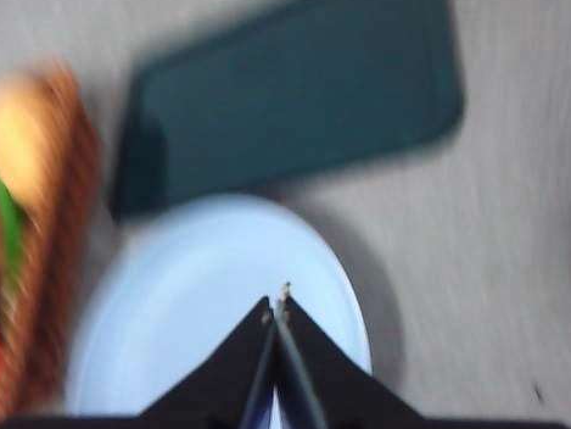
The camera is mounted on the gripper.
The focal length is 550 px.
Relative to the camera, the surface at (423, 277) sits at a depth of 29.0 centimeters.
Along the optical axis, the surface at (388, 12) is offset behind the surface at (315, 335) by 24.6 centimeters.
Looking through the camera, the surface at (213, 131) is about 39.8 centimeters away.
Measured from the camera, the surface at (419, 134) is 31.3 centimeters away.
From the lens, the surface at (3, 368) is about 34.5 centimeters away.
